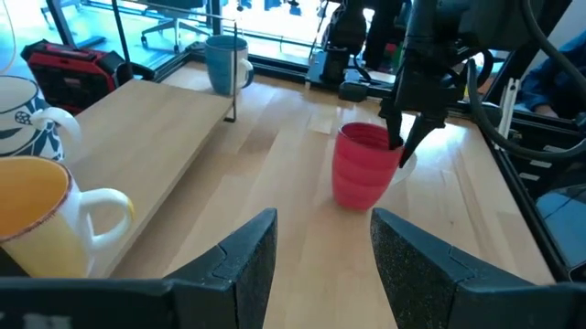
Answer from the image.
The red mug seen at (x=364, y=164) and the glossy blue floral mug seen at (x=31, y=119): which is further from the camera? The red mug
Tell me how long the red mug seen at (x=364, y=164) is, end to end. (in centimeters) 12.1cm
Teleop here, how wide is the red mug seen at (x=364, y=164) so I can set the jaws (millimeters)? 79mm
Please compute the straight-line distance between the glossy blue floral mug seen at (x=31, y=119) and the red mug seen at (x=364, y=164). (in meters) 0.351m
